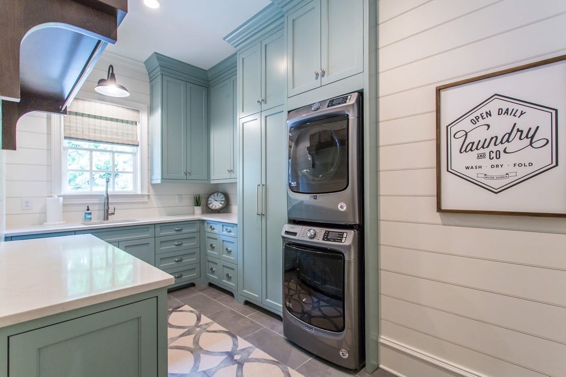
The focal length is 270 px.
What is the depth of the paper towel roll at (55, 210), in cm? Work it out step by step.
Edges: (53, 196), (54, 224)
Physical size ≈ 29.5 cm
Apparent size = √((54 − 53)² + (224 − 196)²) = 28 px
Distance = focal length × physical size ÷ apparent size = 270 × 29.5 ÷ 28 = 284.5 cm
